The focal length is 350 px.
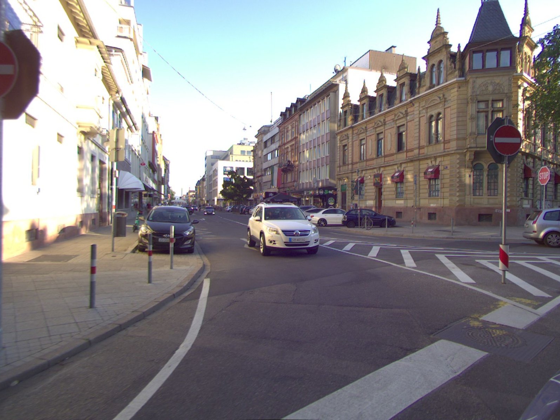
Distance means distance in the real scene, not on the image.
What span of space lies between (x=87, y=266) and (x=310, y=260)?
5.39 m

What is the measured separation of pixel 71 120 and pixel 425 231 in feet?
58.5

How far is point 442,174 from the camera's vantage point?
25.8 meters

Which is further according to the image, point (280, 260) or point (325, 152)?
point (325, 152)

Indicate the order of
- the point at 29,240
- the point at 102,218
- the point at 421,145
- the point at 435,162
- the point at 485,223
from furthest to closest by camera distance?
the point at 421,145
the point at 435,162
the point at 485,223
the point at 102,218
the point at 29,240

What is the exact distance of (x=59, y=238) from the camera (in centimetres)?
1218

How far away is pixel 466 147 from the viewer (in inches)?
936

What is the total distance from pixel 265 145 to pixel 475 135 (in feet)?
188

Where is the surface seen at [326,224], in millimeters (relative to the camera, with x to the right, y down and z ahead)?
(3817, 1144, 28677)

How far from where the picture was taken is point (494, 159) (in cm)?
2374

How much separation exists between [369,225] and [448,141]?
26.8ft

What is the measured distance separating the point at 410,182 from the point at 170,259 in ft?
82.8

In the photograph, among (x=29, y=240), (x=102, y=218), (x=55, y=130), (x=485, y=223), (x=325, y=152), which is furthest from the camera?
(x=325, y=152)

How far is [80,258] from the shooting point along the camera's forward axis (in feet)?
28.2

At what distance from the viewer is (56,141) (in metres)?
12.3

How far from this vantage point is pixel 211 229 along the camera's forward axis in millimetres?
21462

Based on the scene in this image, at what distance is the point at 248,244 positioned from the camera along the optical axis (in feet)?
44.1

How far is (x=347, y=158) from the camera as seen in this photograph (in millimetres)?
39936

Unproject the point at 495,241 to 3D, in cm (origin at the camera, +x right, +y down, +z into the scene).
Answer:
(928, 130, 1490)

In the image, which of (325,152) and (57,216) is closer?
(57,216)

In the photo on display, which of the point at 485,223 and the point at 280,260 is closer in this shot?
the point at 280,260

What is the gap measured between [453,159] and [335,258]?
1895cm

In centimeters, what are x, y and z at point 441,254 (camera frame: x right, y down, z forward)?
(498, 131, 1068)
